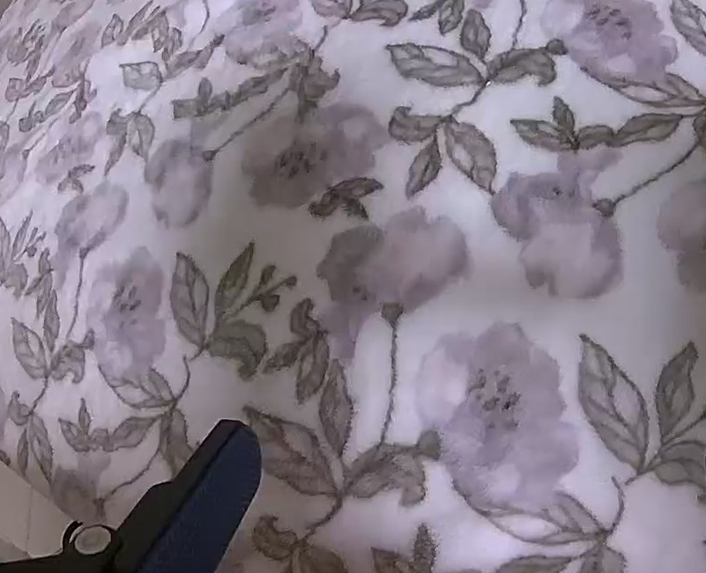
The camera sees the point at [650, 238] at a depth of 197 millimeters.
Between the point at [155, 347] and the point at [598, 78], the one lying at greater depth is the point at [155, 347].
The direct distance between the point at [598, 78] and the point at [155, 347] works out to 260 millimeters.
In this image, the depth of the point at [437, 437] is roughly 206 millimeters.
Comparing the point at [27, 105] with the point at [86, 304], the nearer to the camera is the point at [86, 304].
